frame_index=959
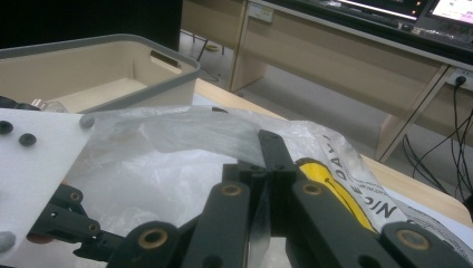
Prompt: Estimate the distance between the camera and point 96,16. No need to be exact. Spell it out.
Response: nine hundred eleven millimetres

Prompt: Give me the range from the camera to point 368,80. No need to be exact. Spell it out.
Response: one thousand four hundred forty millimetres

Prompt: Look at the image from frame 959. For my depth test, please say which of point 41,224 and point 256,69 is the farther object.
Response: point 256,69

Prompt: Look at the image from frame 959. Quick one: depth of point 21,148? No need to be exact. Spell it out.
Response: seventy-nine millimetres

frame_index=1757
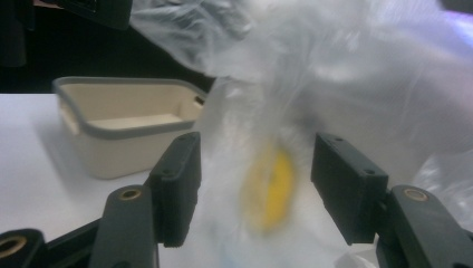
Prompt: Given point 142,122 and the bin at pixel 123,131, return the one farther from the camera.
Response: point 142,122

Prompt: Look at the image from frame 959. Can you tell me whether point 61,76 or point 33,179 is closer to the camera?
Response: point 33,179

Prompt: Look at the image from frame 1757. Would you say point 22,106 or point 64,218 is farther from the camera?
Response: point 22,106

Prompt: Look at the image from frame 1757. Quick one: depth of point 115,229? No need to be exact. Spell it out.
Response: fifty-six millimetres

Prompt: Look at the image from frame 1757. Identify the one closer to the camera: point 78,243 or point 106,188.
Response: point 78,243

